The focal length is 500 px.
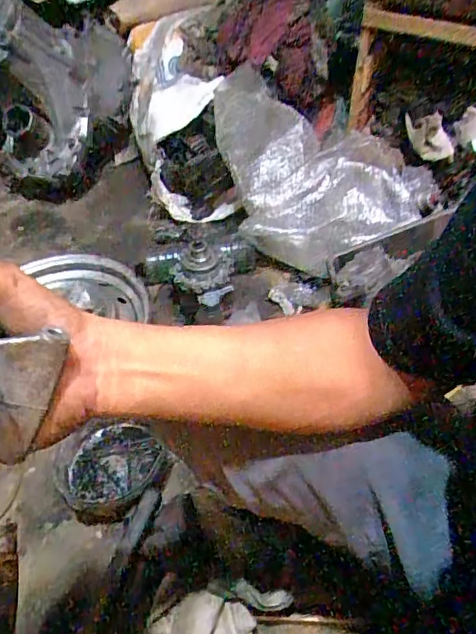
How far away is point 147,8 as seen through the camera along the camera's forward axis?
1466 millimetres

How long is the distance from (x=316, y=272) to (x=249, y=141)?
359mm

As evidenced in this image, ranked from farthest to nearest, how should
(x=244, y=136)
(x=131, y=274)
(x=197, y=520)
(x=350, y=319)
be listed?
1. (x=244, y=136)
2. (x=131, y=274)
3. (x=197, y=520)
4. (x=350, y=319)

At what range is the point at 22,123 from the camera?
1.201m

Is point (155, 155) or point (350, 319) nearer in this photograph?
point (350, 319)

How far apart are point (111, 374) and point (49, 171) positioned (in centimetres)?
117.6

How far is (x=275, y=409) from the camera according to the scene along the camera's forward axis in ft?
1.168

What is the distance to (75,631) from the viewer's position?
2.154ft

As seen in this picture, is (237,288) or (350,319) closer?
(350,319)

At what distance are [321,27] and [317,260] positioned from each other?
1.794 ft

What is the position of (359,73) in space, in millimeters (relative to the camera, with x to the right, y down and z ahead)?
(312, -625, 1274)

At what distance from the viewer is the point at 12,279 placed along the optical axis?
288 millimetres

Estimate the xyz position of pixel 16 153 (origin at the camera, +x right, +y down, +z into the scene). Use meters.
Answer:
(-0.569, -0.420, 1.277)

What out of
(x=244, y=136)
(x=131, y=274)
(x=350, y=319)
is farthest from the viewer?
(x=244, y=136)

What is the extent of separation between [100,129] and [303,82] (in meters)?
0.531

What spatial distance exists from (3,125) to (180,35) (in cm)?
51.5

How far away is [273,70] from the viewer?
1.112m

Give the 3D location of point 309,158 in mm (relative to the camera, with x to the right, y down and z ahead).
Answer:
(168, -374, 1170)

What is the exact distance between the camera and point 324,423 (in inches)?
14.94

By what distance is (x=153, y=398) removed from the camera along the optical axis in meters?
0.325

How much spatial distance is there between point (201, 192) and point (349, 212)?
392mm

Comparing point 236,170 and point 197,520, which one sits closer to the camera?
point 197,520

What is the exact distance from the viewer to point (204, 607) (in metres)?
0.669
